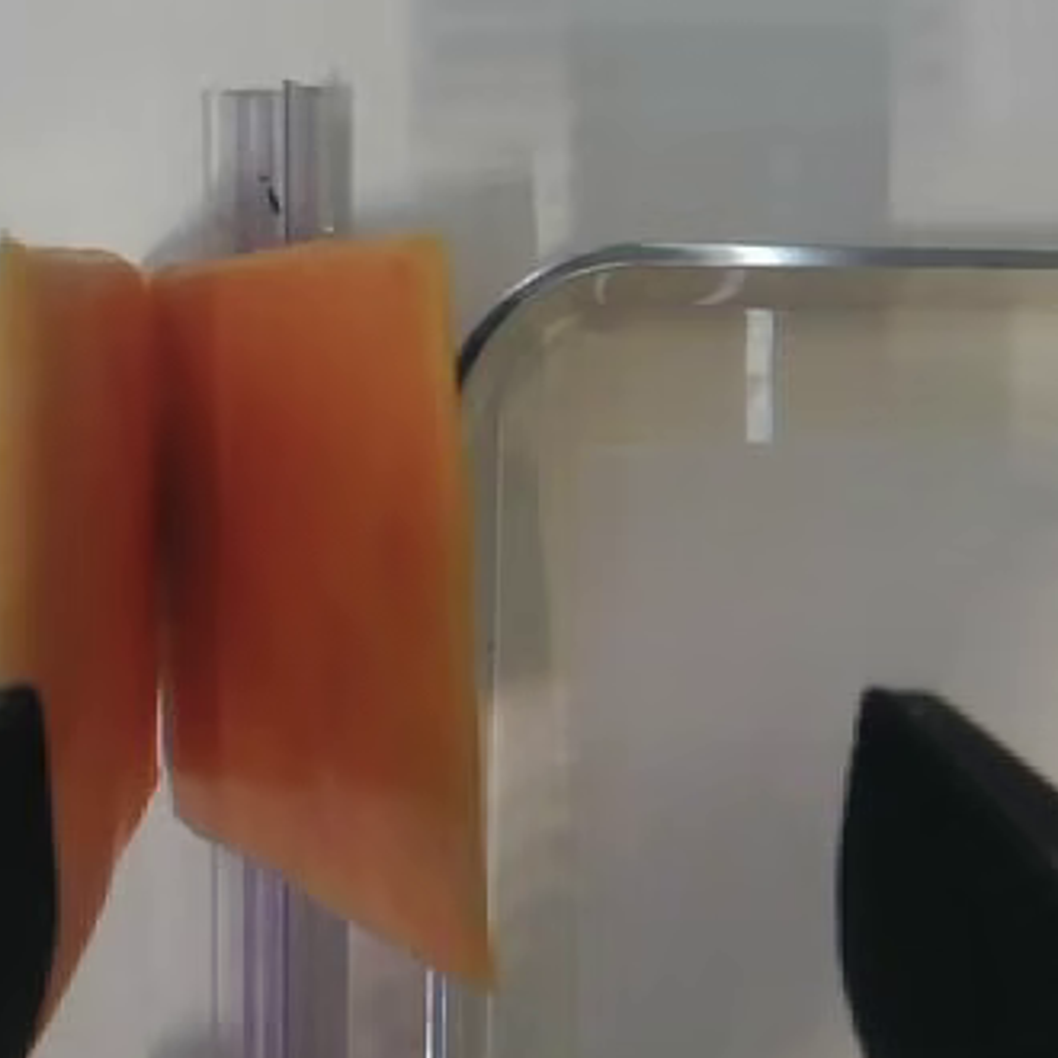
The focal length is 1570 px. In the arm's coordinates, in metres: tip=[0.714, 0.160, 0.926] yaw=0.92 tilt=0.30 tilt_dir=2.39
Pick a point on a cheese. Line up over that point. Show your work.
Cheese: at (248, 556)
Going straight down, the gripper lands at: (432, 617)
Gap right in the image ~ -0.022 m
Gap up in the image ~ 0.001 m
Image right, in the arm's axes = (cos(yaw), sin(yaw)) = (cos(0.92), sin(0.92)) = (0.606, 0.796)
Image up, in the arm's axes = (-sin(yaw), cos(yaw)) = (-0.796, 0.606)
Move = gap right * image right + gap up * image up = -0.022 * (0.606, 0.796) + 0.001 * (-0.796, 0.606) = (-0.014, -0.017) m
Target = tip + move = (0.714, 0.160) + (-0.014, -0.017) = (0.700, 0.143) m
Distance to move = sqrt((-0.014)**2 + (-0.017)**2) = 0.022 m
Already lined up (within 0.02 m)? 0.022 >= 0.02, so no
